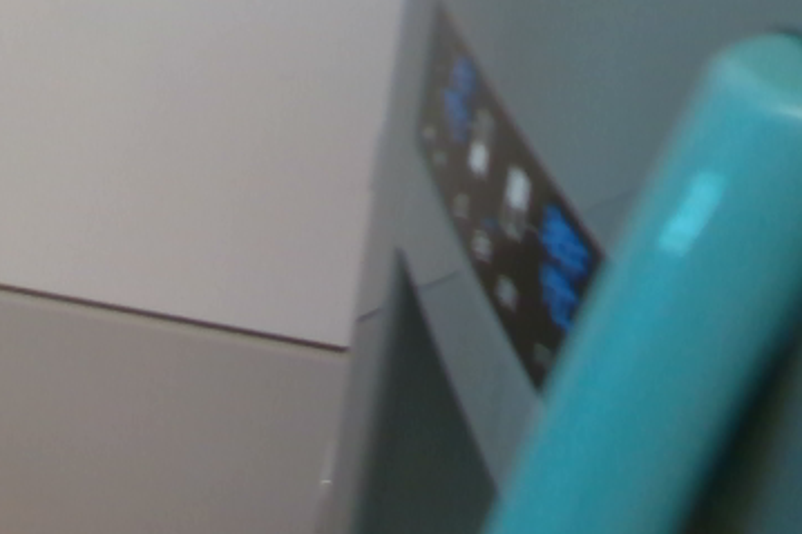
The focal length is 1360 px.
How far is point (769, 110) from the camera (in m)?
0.132
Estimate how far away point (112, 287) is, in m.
0.544
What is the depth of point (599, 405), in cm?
14.9
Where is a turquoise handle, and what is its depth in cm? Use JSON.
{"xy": [704, 284], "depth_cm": 13.9}
